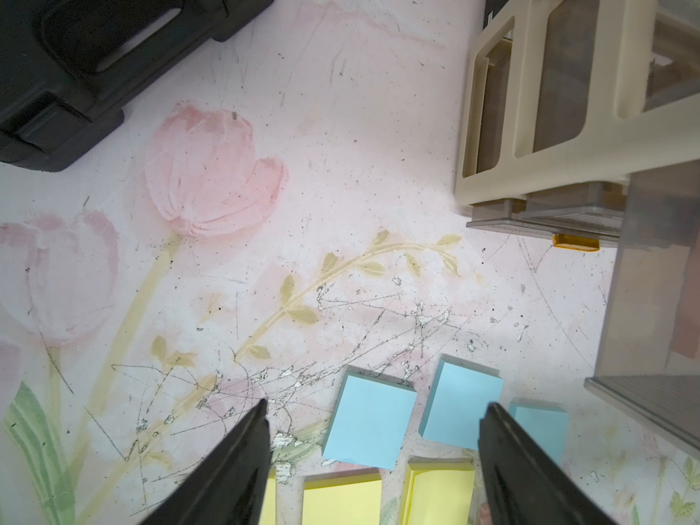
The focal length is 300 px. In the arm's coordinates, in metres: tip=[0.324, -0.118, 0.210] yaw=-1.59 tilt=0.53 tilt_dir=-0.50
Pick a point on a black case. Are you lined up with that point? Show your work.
Black case: at (41, 104)
Going straight down, the gripper lands at: (323, 311)
Error right in the image ≈ -0.175 m
Error up in the image ≈ 0.138 m
Image right, in the arm's axes = (cos(yaw), sin(yaw)) = (cos(-1.59), sin(-1.59)) = (-0.019, -1.000)
Image up, in the arm's axes = (-sin(yaw), cos(yaw)) = (1.000, -0.019)
Move = error right · image right + error up · image up = -0.175 · (-0.019, -1.000) + 0.138 · (1.000, -0.019) = (0.141, 0.172) m
Goal = tip + move = (0.324, -0.118) + (0.141, 0.172) = (0.465, 0.054) m
Length of the move = √(0.141² + 0.172²) = 0.222 m
Lined up (within 0.02 m)? 0.222 ≥ 0.02, so no
